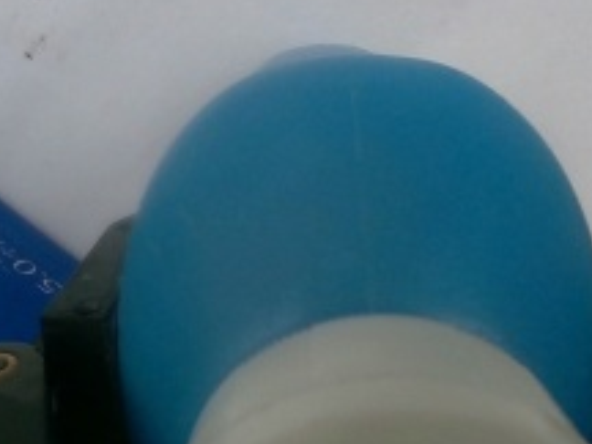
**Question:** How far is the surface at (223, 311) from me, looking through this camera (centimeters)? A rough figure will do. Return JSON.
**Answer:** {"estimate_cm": 7}

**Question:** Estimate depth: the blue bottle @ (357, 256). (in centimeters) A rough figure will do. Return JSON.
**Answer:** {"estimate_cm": 7}

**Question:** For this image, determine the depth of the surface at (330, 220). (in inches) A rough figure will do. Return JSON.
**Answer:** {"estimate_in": 3}

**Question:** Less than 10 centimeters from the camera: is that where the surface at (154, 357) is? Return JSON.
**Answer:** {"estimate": true}

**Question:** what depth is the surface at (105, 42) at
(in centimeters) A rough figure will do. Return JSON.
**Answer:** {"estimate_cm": 21}

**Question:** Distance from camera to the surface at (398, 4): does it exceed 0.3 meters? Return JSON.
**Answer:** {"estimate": false}

